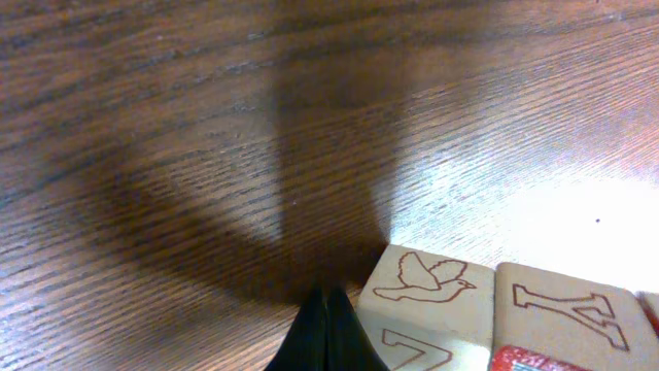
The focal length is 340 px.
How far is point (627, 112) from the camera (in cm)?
16.1
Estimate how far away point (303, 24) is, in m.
0.069
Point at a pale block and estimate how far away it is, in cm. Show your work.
Pixel: (426, 299)
Endpoints: (357, 306), (492, 310)
Size in the image = √((492 - 357)² + (310 - 306)²) = 135 px
Physical size ≈ 3.2 cm
Depth = focal length × physical size / size in the image = 340 × 3.2 / 135 = 8.1 cm
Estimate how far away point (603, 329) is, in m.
0.073
